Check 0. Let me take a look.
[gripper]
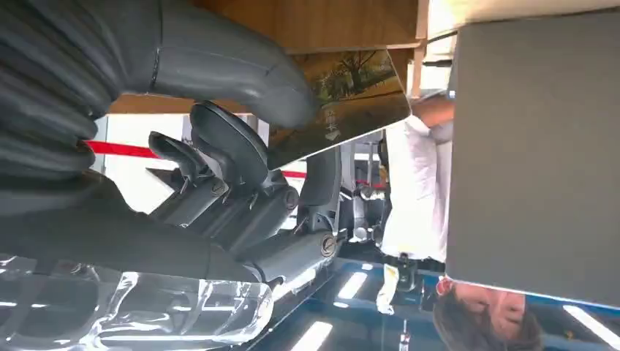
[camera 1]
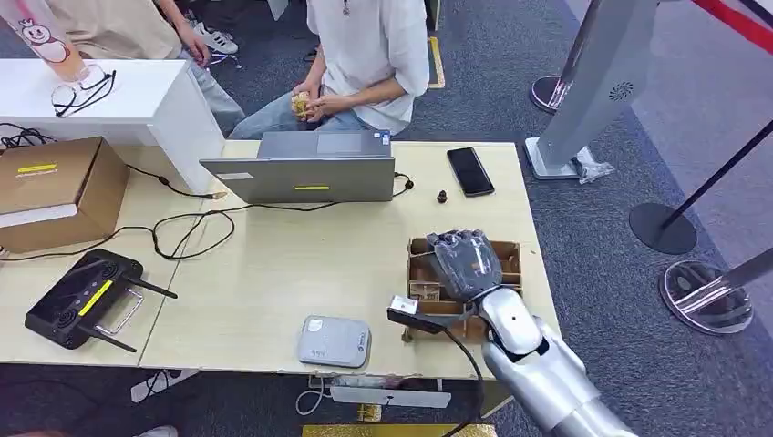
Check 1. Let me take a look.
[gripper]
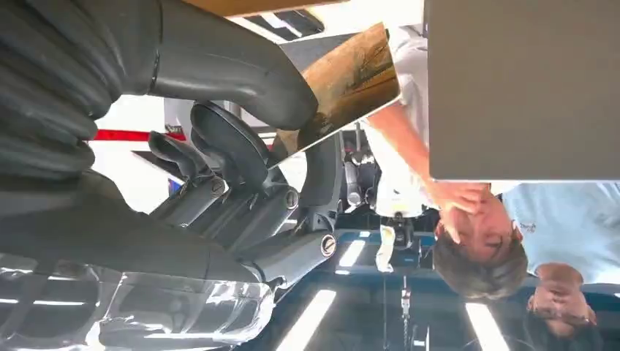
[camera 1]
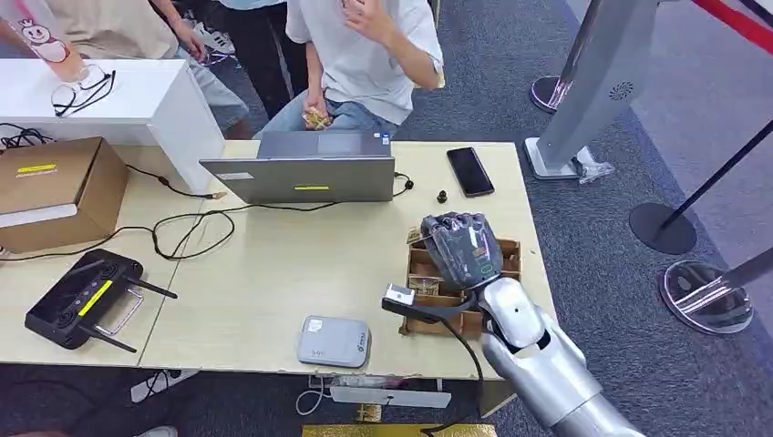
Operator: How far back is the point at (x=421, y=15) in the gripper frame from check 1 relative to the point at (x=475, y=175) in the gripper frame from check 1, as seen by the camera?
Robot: 27.1 cm
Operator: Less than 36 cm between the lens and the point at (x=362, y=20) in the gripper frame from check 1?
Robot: nope
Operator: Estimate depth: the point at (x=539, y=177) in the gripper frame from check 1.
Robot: 21.7 cm
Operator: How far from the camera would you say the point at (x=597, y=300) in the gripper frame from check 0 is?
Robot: 20.1 cm
